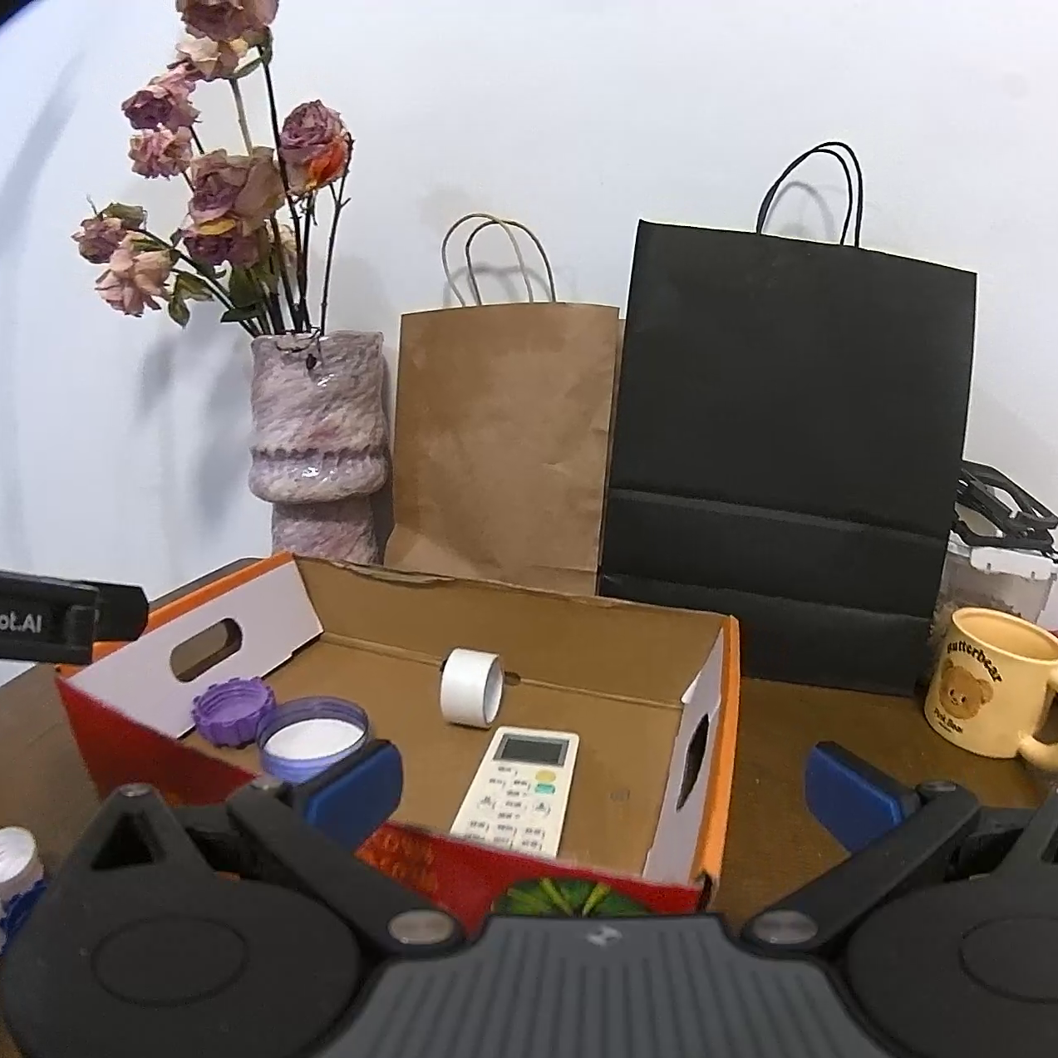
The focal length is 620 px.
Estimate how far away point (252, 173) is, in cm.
31.8
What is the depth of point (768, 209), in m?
0.429
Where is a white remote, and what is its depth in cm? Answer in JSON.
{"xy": [526, 786], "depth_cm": 28.6}
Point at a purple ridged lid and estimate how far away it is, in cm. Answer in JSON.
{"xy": [233, 713], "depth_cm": 30.6}
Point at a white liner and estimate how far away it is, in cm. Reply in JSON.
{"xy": [314, 738], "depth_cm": 31.5}
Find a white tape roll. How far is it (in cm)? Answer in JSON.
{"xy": [472, 686], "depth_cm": 35.1}
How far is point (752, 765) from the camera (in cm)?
35.3
